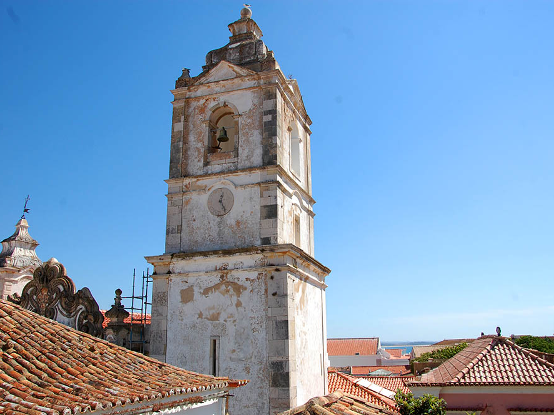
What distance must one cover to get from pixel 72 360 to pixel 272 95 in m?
8.28

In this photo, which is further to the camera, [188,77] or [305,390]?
[188,77]

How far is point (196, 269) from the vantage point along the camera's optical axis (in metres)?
12.3

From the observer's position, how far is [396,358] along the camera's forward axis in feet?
204

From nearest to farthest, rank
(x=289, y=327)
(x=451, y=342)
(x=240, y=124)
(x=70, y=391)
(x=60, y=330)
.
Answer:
1. (x=70, y=391)
2. (x=60, y=330)
3. (x=289, y=327)
4. (x=240, y=124)
5. (x=451, y=342)

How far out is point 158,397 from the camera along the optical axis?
699cm

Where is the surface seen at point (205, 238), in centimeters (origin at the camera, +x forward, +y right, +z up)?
(1266, -186, -79)

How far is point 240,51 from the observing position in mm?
14447

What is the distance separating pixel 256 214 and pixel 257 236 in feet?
1.80

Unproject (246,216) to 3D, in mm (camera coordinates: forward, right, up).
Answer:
(12413, -776, -235)

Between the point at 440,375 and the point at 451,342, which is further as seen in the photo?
the point at 451,342

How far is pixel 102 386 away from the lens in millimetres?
6831

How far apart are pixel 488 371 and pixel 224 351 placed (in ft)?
22.0

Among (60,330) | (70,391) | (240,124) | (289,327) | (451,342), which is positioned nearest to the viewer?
(70,391)

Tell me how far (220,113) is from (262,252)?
4.55 m

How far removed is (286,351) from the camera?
11012mm

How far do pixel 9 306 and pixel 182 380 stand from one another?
11.4 ft

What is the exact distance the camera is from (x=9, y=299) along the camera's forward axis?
14.1 m

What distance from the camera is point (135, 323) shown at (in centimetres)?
1303

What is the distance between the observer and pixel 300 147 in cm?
1498

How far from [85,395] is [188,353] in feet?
18.7

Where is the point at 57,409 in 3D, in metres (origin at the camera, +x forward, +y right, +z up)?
(5.41, -2.43, -2.24)
